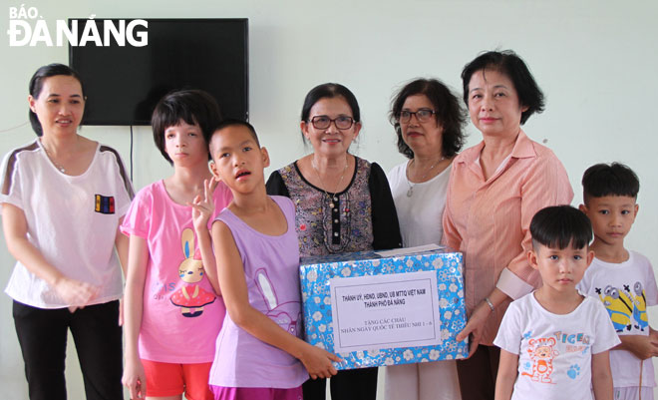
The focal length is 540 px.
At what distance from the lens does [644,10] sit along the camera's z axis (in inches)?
109

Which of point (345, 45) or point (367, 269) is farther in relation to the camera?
point (345, 45)

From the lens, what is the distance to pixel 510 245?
5.20ft

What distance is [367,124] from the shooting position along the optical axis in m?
2.80

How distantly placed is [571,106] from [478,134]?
1.67ft

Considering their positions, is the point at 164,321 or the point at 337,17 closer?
the point at 164,321

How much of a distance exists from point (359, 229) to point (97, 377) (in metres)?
0.95

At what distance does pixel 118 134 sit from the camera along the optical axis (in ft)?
8.93

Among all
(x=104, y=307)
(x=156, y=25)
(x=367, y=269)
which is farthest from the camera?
(x=156, y=25)

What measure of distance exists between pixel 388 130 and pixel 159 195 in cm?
151

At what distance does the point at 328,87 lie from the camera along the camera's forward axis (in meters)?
1.71

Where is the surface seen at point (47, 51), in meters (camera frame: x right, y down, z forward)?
(-1.41, -0.74, 2.71)

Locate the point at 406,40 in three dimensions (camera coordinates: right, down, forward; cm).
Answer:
(40, -82, 277)

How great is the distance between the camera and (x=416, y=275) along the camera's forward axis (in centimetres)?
143

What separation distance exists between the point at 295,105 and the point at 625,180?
62.5 inches

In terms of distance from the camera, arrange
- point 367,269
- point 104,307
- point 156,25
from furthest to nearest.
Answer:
point 156,25 → point 104,307 → point 367,269

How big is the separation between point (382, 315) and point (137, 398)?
71cm

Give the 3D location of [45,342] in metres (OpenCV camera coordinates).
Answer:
(-0.89, 0.45, 1.69)

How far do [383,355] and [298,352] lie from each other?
0.77ft

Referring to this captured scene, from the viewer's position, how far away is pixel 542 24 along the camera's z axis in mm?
2785

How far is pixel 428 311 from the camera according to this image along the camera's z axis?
144 centimetres

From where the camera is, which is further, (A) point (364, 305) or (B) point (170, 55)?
(B) point (170, 55)

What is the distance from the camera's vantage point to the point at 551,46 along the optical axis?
2.79m
